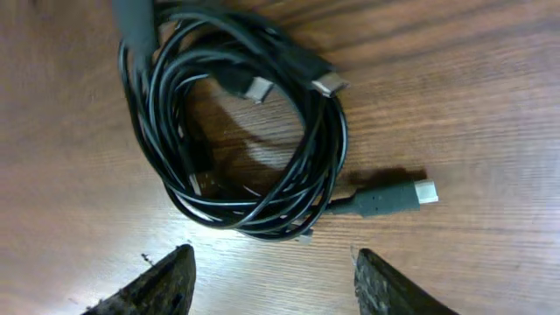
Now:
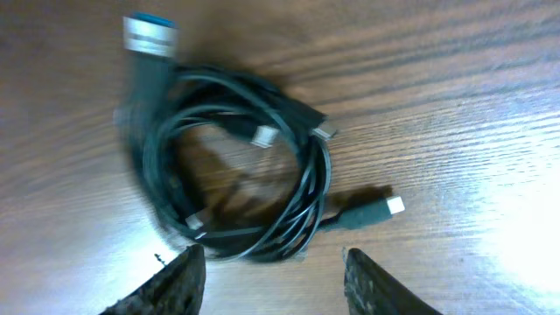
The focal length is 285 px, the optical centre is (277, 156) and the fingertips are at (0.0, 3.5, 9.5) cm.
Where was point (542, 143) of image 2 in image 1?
out of view
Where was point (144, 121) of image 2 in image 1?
[139, 68]
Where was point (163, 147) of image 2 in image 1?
[165, 101]
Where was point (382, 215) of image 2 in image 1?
[408, 202]
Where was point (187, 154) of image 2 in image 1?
[197, 111]
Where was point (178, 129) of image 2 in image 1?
[183, 81]
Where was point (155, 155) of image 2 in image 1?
[152, 108]
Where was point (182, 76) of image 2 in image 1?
[173, 14]
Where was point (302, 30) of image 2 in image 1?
out of view
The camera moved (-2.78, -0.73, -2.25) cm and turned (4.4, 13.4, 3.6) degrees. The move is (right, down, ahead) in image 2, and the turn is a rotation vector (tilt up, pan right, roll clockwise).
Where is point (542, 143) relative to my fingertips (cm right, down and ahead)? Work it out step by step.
Match in image 1: out of view, so can't triangulate
Depth: about 12.1 cm
Right of the camera: about 11.4 cm
Down from the camera: about -0.5 cm
From the fingertips = (right, down, depth) - fingertips = (11.4, -0.5, 12.1) - (0.0, 3.5, 9.5) = (11.4, -4.0, 2.6) cm
Between the fingers? no
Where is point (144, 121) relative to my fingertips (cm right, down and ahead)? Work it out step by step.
Match in image 1: (139, 68)
Lens distortion: small
Without the rotation = (139, 68) rotated by (-4.4, -13.4, -3.6) degrees = (43, 92)
Disparity in x = 43 - 144 = -101 px
Pixels from centre = 43 - 277 = -234 px
Depth = (focal length * move right - pixels from centre * move ahead) / disparity = (285 * (-2.78) - (-234) * (-2.25)) / (-101) = (-792.3 - 526.5) / (-101) = -1318.8 / (-101) = 13.1 cm
Right of the camera = (x - centre x) * depth / focal length = (144 - 277) * 13.1 / 285 = -6.1 cm
Down from the camera = (y - centre y) * depth / focal length = (121 - 156) * 13.1 / 285 = -1.6 cm
From the fingertips = (right, down, depth) - fingertips = (-6.1, -1.6, 13.1) - (0.0, 3.5, 9.5) = (-6.1, -5.1, 3.6) cm
Between the fingers? no
